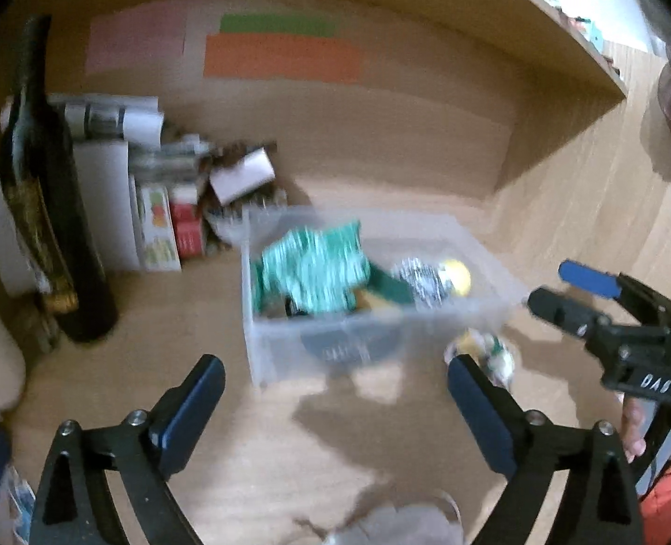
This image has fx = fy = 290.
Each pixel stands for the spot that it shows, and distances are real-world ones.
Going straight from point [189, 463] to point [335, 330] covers 140 millimetres.
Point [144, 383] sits 183 millimetres from the camera.
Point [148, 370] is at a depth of 194 millimetres.
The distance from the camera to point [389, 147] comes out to 400 millimetres.
